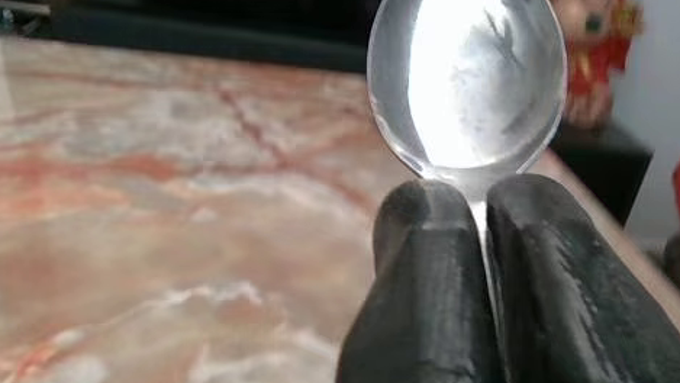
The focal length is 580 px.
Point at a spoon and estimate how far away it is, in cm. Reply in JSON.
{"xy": [469, 60], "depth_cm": 11.9}
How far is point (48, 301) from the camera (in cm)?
33.0
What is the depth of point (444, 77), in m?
0.119
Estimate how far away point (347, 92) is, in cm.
77.8
